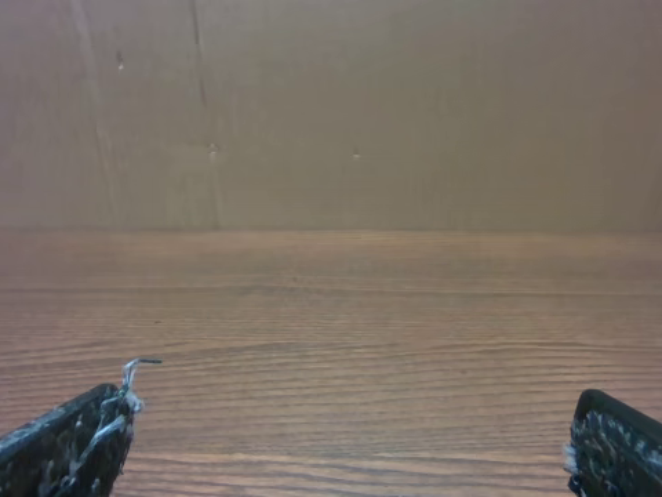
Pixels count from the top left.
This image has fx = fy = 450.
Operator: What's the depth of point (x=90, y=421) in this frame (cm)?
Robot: approximately 8.2 centimeters
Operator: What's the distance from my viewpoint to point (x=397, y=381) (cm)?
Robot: approximately 36.2 centimeters
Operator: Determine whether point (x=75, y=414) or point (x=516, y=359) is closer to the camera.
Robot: point (x=75, y=414)
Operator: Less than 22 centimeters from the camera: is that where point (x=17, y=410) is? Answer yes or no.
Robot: no
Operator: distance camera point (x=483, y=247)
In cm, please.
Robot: approximately 57.7 centimeters
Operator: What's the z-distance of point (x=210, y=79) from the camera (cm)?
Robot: approximately 56.6 centimeters
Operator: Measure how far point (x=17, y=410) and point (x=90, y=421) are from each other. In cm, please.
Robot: approximately 34.1 centimeters
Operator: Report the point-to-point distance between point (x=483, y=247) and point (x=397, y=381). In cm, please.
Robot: approximately 28.1 centimeters
